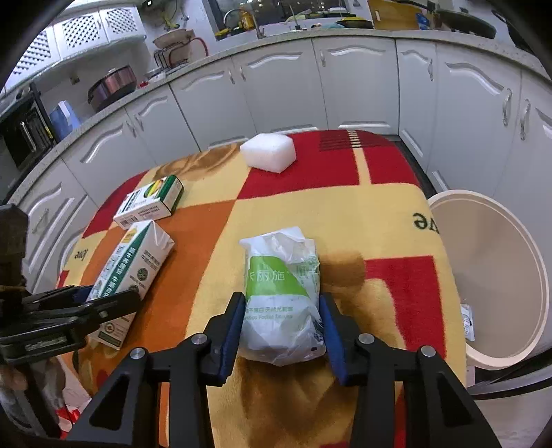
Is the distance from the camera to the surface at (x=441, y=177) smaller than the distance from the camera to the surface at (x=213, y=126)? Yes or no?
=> yes
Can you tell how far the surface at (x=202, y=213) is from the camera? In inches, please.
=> 8.7
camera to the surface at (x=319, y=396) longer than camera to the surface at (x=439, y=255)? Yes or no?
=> no
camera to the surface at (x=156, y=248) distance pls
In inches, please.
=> 6.8
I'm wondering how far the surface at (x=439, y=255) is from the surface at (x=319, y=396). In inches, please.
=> 5.1
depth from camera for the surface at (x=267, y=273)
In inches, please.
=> 4.3
